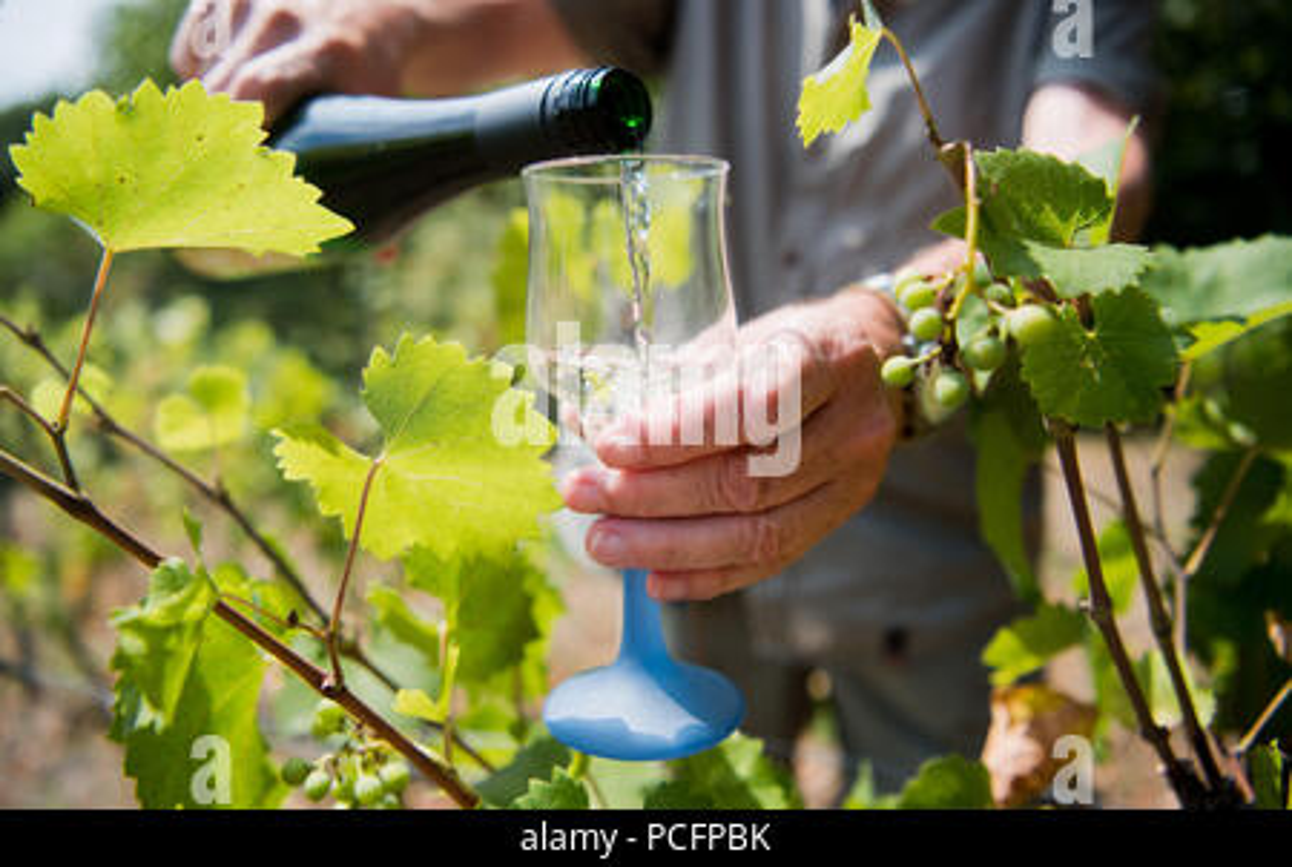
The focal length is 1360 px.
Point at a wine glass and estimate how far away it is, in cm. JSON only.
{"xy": [633, 363], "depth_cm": 47.1}
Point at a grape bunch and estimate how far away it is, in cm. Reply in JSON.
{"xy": [957, 345], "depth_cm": 36.4}
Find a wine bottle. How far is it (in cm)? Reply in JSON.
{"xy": [443, 147], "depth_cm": 52.0}
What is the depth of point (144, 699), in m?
0.338
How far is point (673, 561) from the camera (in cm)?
44.6
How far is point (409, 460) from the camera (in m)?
0.362
